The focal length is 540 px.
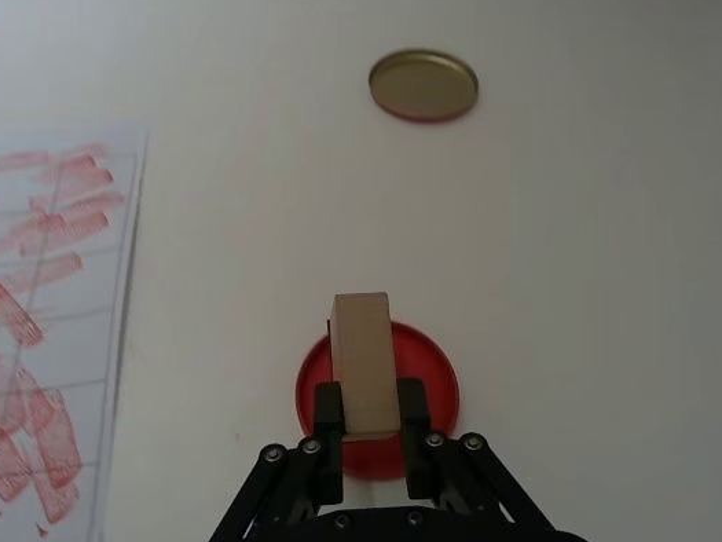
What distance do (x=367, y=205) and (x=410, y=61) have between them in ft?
0.401

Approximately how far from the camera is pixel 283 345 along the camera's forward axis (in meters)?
0.232

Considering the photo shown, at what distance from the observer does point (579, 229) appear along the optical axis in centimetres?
27.1

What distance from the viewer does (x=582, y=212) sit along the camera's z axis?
277 mm

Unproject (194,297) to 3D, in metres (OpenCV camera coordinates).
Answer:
(-0.075, 0.012, 0.245)

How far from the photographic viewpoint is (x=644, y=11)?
382mm

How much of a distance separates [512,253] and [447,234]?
32mm

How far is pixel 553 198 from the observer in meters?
0.282

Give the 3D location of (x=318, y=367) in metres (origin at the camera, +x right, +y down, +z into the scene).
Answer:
(-0.017, 0.040, 0.222)

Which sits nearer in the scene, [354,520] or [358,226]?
[354,520]

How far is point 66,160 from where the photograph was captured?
11.38 inches

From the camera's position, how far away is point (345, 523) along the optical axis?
11.5cm

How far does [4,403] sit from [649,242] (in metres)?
0.298

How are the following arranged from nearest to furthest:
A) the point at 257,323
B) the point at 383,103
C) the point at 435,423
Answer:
1. the point at 435,423
2. the point at 257,323
3. the point at 383,103

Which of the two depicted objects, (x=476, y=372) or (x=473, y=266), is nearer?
(x=476, y=372)

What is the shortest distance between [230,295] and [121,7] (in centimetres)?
25.8

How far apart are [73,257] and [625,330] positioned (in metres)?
0.256

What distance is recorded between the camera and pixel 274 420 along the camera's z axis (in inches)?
8.45

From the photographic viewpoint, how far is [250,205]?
0.902ft

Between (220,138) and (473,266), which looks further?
(220,138)

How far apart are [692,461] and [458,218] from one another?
0.466ft

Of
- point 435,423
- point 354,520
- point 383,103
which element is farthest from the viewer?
point 383,103

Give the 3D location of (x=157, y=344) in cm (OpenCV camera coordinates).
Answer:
(-8.7, 3.1, 23.1)
